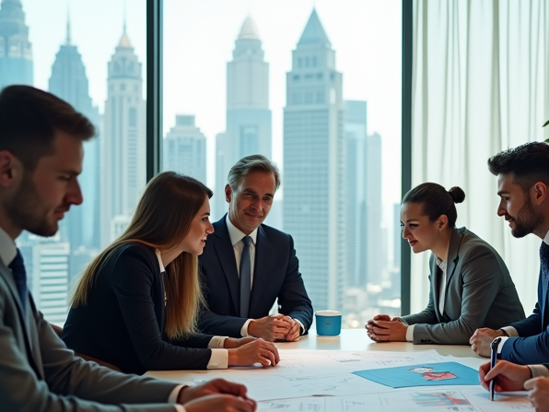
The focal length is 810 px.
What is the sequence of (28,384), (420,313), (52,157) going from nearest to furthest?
(28,384) → (52,157) → (420,313)

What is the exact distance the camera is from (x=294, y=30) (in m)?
5.31

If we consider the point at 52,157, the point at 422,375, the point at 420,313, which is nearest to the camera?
the point at 52,157

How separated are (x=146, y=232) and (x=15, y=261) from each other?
0.99 metres

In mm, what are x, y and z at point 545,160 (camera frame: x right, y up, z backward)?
(977, 164, -2861)

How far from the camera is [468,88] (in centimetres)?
509

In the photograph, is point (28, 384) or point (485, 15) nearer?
point (28, 384)

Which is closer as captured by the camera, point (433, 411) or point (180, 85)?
point (433, 411)

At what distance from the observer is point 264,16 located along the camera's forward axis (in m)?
5.31

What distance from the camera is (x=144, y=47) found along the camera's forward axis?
206 inches

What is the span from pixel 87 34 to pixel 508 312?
130 inches

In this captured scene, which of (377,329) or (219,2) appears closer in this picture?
(377,329)

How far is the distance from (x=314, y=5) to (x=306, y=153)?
3.11ft

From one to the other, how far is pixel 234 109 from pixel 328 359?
294cm

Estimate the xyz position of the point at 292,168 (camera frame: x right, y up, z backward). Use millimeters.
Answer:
(120, 246, -5339)

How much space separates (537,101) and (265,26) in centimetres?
180

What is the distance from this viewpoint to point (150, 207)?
9.11 ft

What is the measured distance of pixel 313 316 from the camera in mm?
3912

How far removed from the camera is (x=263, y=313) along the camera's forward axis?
147 inches

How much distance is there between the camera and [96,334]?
265cm

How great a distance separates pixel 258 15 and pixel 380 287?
193cm

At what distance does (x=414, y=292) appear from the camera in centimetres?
505

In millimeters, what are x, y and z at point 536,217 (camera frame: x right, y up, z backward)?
(949, -38, -2867)
